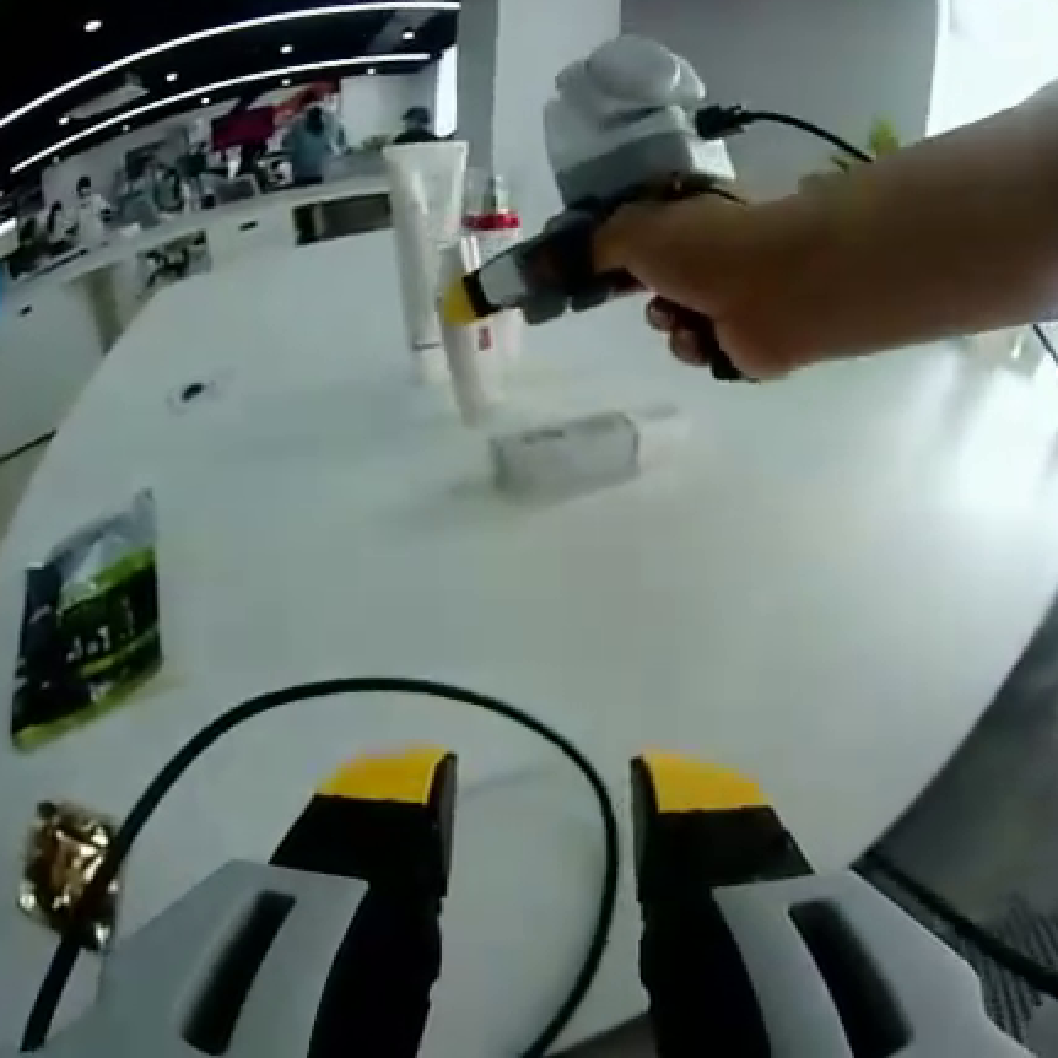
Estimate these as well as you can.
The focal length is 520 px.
I'm curious how wide the small white box at pixel (563, 455) is. Reply in plain English.
Answer: roughly 4.0 cm
The small white box at pixel (563, 455), length end to end? Reply in plain English.
Answer: My estimate is 8.5 cm.
Say the depth of the small white box at pixel (563, 455). Reply in plain English.
Answer: I'd estimate 28.2 cm.
